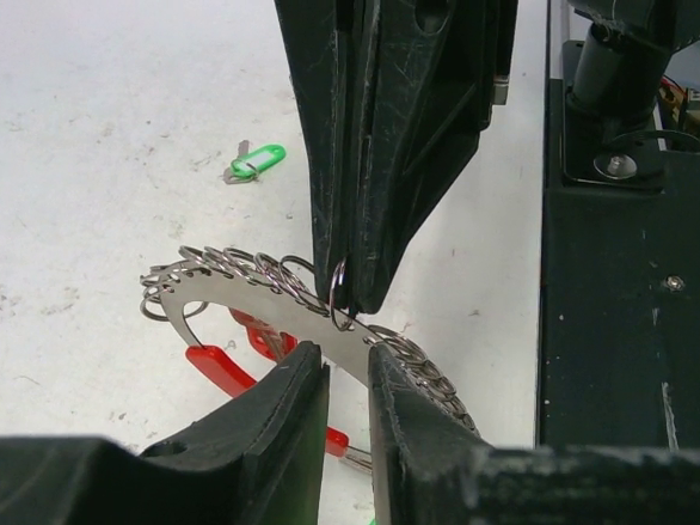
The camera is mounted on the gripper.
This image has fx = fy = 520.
How far should the end effector advance along its axis to be level with the green-tagged key at (x=264, y=158)?
(1) 152mm
(2) 260mm
Answer:
2
Which way is the green-tagged key at (x=264, y=158) from the gripper, left or right?
(1) right
(2) left
Answer:
2
